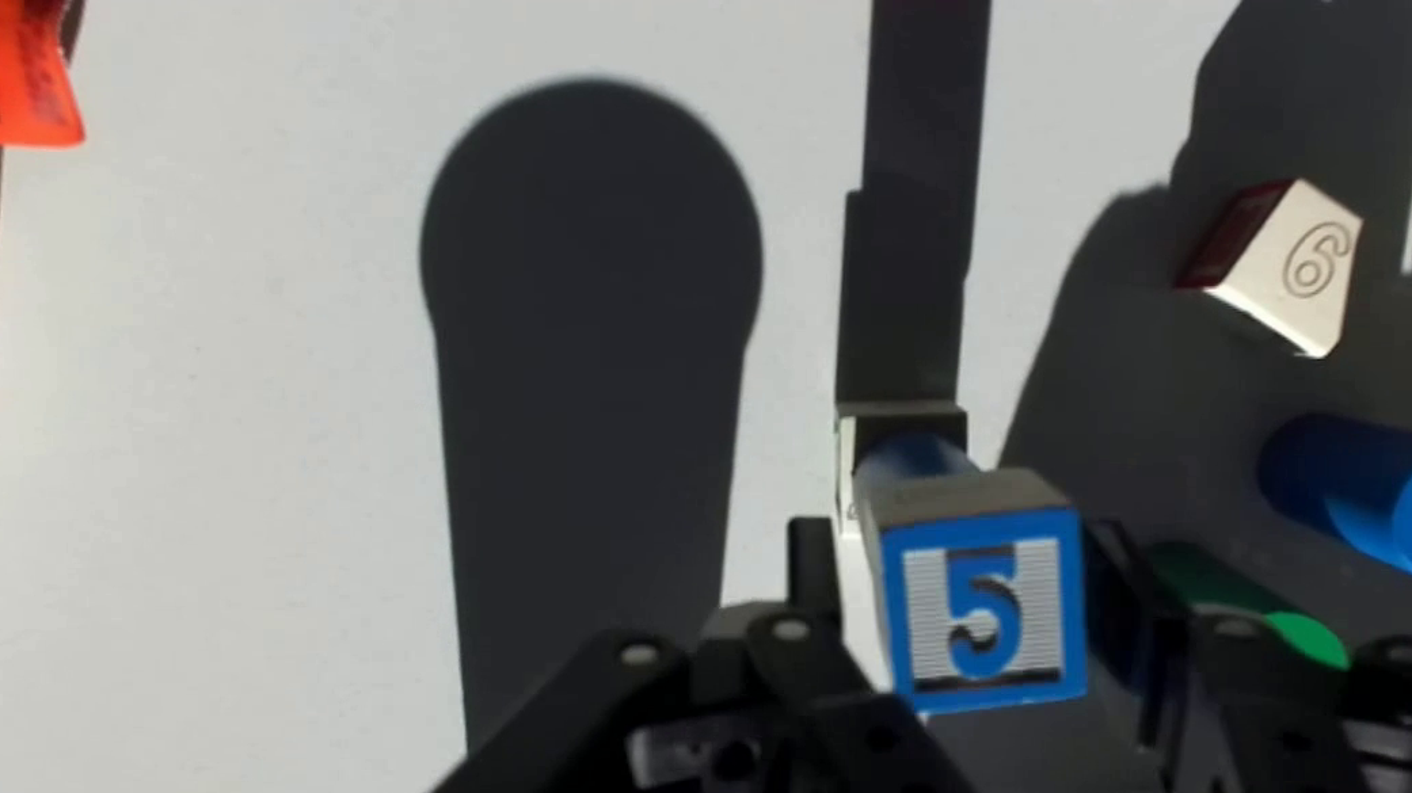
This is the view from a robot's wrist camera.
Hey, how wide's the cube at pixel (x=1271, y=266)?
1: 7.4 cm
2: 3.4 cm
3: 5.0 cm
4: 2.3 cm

2

